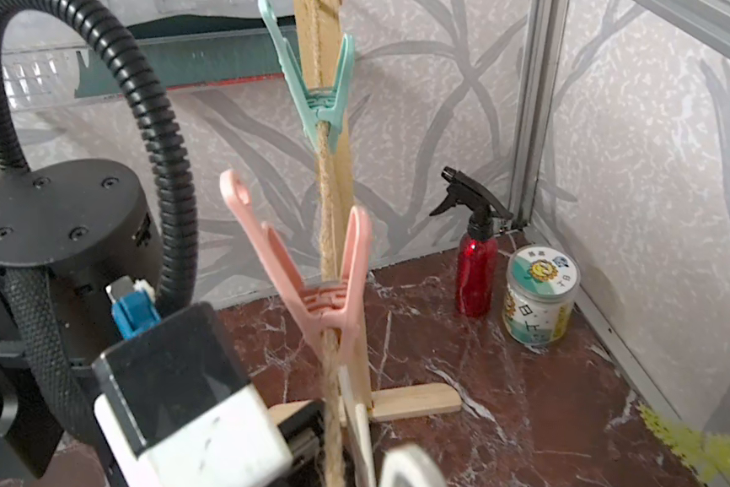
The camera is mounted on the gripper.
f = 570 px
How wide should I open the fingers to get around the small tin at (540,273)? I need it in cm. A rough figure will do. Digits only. 8
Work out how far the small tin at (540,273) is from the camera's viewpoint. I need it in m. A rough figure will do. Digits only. 0.68
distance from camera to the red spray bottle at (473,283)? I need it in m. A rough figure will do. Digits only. 0.71
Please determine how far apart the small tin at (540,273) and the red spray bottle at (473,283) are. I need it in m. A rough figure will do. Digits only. 0.08
